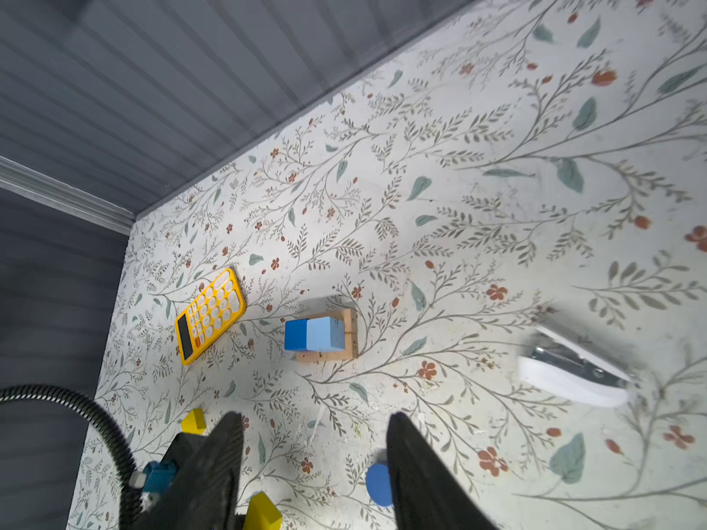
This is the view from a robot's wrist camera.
sideways offset the light-blue cube seen at (326,330) vs gripper
Report lengths in millimetres. Answer: 14 mm to the right
Sideways distance, fingertips to the yellow calculator in millimetres? Answer: 148 mm to the left
I want to know how far the light-blue cube seen at (326,330) is from the camera. Report lengths in millimetres. Answer: 301 mm
